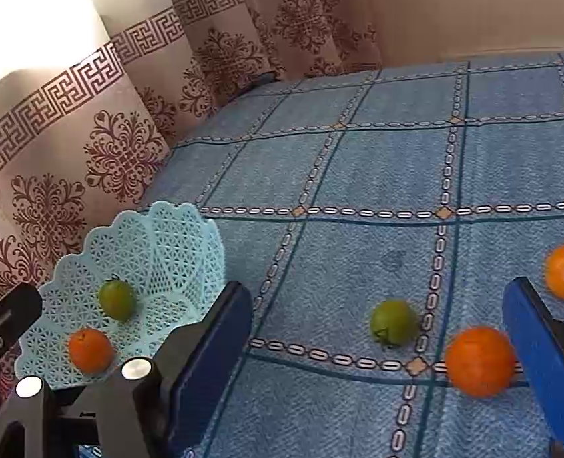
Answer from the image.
Between the point at [519, 385] and the point at [185, 22], the one more in the foreground is the point at [519, 385].
The distance separating the point at [185, 22] and the point at [316, 313] is roughly 0.567 metres.
The distance between the lens and the point at [349, 64] is 1.117 metres.
The depth of the point at [158, 333] is 0.324 metres.
Judging by eye, the point at [382, 281] is 0.286 metres from the camera.
Along the camera's viewing axis, the point at [388, 218] is 0.325 metres out.
The image puts the point at [316, 313] at a depth of 0.284 metres.
